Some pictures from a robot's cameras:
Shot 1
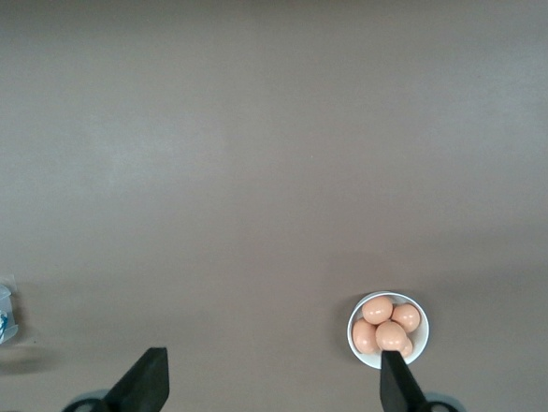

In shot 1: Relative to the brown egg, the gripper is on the left.
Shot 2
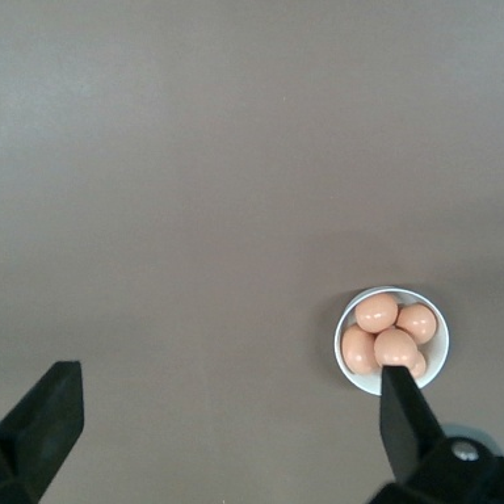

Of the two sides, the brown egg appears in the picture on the right.
